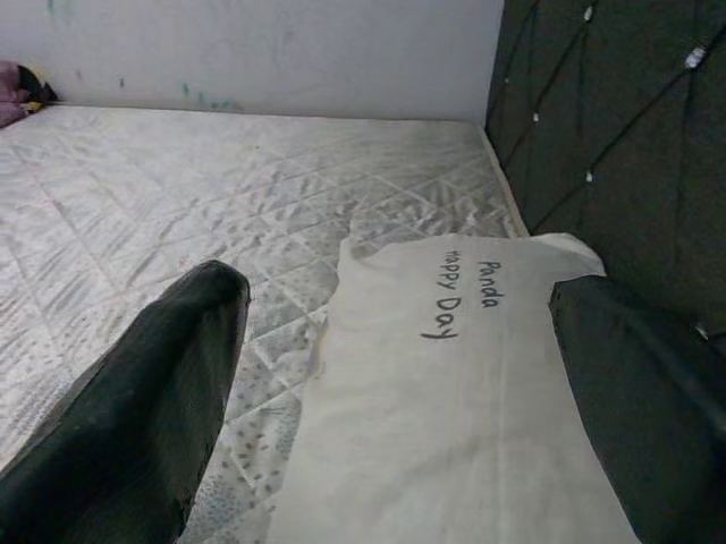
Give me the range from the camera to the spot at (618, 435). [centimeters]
8.0 cm
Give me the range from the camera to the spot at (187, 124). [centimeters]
126.7 cm
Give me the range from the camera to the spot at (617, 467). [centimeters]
8.0 cm
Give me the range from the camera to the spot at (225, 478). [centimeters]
47.3 cm
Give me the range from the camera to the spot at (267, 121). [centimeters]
128.2 cm
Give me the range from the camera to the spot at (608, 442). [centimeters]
8.3 cm
